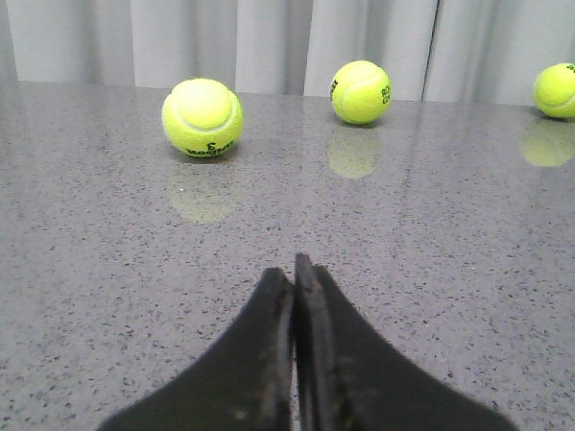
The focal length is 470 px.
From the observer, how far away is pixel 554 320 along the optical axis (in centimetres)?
23.6

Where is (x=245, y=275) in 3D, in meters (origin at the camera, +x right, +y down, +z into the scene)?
(-0.023, 0.032, 0.260)

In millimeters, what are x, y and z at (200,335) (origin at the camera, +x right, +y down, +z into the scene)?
(-40, 54, 218)

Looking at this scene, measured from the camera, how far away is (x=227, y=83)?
25.36 inches

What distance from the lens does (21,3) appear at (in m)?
0.578

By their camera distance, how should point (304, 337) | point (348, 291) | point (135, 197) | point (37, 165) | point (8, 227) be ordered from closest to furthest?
1. point (304, 337)
2. point (348, 291)
3. point (8, 227)
4. point (135, 197)
5. point (37, 165)

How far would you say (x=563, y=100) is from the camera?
54.6cm

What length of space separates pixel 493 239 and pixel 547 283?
0.158 ft

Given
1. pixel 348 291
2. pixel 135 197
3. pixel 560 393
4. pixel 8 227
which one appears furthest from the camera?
pixel 135 197

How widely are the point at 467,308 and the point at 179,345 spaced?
5.57 inches

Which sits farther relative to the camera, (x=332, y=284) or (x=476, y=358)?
(x=476, y=358)

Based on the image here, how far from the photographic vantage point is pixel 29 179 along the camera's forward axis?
0.359 meters

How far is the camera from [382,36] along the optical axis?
61.0 centimetres

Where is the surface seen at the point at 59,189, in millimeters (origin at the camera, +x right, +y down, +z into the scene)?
(-167, -19, 348)

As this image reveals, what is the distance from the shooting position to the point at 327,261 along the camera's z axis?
0.275 metres

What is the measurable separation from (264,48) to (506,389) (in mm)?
515

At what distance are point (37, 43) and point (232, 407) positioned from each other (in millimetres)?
673

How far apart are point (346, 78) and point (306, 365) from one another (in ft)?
1.404

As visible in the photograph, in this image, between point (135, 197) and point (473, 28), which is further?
point (473, 28)

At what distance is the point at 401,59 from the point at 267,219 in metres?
0.395

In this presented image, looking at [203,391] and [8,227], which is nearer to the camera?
[203,391]

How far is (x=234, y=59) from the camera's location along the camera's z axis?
0.622 meters

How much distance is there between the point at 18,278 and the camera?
0.823 ft
